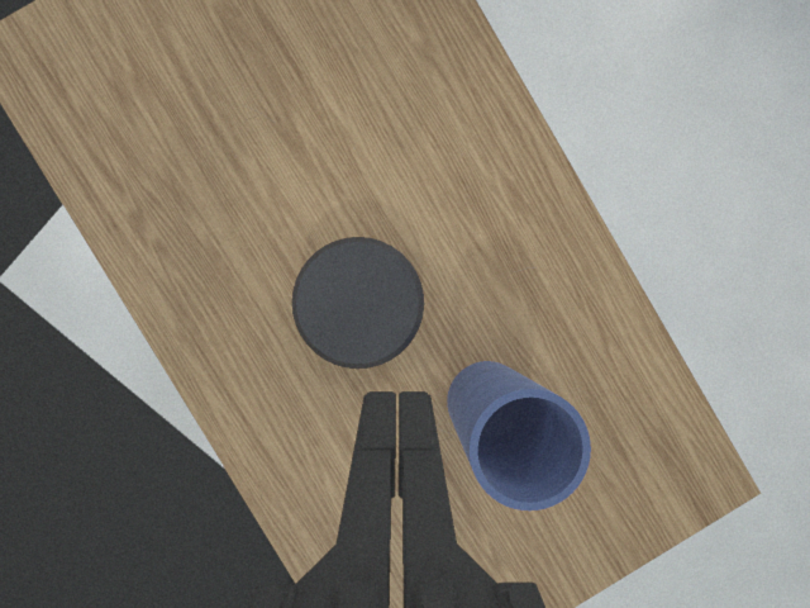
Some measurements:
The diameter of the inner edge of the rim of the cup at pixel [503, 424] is 5.3cm.
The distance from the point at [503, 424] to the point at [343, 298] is 14.7cm.
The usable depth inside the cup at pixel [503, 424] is 8.2cm.
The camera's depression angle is 89°.
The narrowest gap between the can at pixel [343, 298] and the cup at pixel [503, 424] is 4.4cm.
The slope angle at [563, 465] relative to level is 90°.
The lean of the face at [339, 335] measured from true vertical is 90°.
